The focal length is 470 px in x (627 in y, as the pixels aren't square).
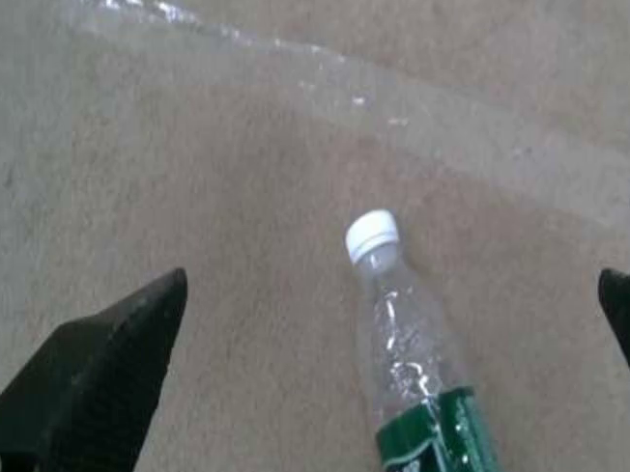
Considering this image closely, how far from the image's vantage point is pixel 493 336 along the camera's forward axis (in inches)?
10.79

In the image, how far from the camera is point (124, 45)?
36.2cm

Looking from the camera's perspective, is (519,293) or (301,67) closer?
(519,293)

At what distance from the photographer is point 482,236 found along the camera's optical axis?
293 millimetres

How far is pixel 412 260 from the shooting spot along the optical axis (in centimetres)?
29.3

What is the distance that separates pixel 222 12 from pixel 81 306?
0.611 ft

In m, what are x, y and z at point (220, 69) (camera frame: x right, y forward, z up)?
(-0.066, 0.349, 0.088)

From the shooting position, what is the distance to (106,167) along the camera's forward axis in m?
0.331

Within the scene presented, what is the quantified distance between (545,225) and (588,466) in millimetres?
112

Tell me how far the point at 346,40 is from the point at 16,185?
0.778 feet

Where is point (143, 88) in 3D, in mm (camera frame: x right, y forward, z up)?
(-120, 349, 78)

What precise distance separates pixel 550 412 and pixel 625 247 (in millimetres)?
98

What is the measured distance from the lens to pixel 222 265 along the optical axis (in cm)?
30.2

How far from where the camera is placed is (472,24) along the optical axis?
0.345 m

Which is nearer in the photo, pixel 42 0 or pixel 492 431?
pixel 492 431

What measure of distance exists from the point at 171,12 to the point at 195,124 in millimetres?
79

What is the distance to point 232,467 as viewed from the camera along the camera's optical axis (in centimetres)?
26.4

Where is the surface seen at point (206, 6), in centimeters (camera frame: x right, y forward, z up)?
(-8.0, 36.8, 12.8)

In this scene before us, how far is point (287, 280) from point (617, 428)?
20.4cm

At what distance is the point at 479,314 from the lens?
0.279m

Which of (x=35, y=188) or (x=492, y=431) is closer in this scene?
(x=492, y=431)
